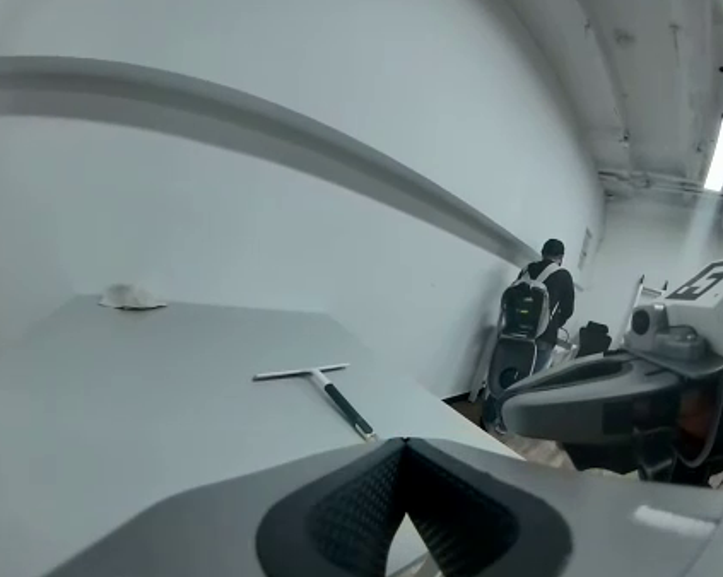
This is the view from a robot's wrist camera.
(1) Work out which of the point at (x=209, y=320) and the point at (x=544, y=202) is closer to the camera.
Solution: the point at (x=209, y=320)
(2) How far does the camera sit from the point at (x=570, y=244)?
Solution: 2.30 m
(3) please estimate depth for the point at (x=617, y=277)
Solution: 2.67 m
